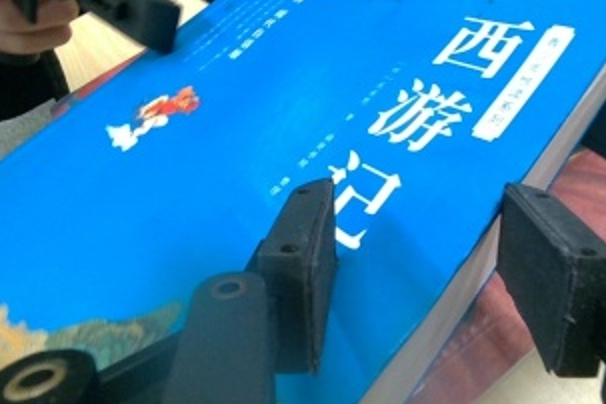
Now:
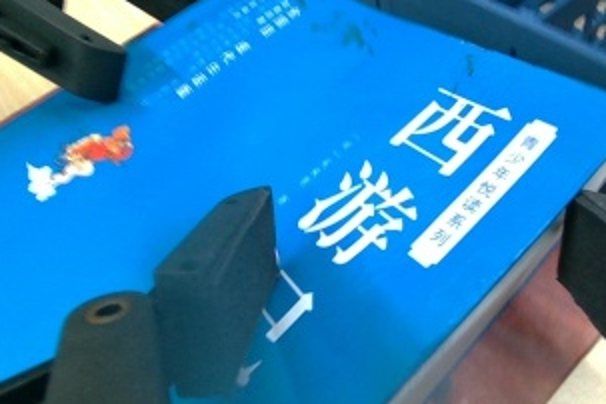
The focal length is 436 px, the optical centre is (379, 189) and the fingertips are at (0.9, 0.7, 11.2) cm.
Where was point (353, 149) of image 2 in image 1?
[401, 72]
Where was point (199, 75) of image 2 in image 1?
[247, 40]
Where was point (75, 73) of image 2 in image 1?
[140, 23]
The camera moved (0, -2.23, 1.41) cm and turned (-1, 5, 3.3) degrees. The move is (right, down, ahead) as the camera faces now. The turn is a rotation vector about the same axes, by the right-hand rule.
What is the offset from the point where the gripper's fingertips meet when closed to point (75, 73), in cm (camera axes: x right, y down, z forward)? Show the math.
In image 1: (140, 23)
Lens distortion: small
With the camera's turn undone = (140, 23) rotated by (1, -5, -3.3) degrees = (76, 21)
Parallax in y = 21 − 73 = -52 px
Pixels from centre = 21 − 189 = -168 px
Depth = (focal length × move down − pixels from centre × move ahead) / parallax = (436 × (-2.23) − (-168) × 1.41) / (-52) = (-972.28 − (-236.88)) / (-52) = -735.4 / (-52) = 14.1 cm
Right of the camera = (x − centre x) × depth / focal length = (75 − 379) × 14.1 / 436 = -9.8 cm
Down from the camera = (y − centre y) × depth / focal length = (73 − 189) × 14.1 / 436 = -3.8 cm
From the fingertips = (right, down, depth) − fingertips = (-9.8, -3.8, 14.1) − (0.9, 0.7, 11.2) = (-10.7, -4.5, 2.9) cm
Would the fingertips close on that exact spot? no
